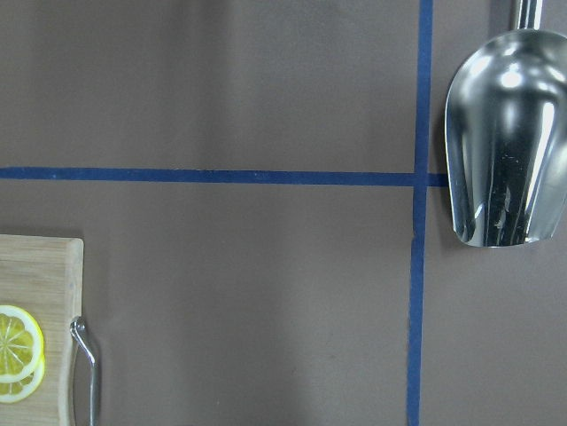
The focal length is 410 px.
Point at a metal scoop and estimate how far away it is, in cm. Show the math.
Location: (507, 98)
Opposite edges: (505, 33), (505, 245)
Apparent size = 245 - 33 = 212 px
True size: about 14.2 cm
Distance = focal length * true size / apparent size = 410 * 14.2 / 212 = 27.5 cm
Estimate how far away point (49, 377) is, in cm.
31.1
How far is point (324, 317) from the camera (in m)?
0.315
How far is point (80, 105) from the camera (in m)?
0.323
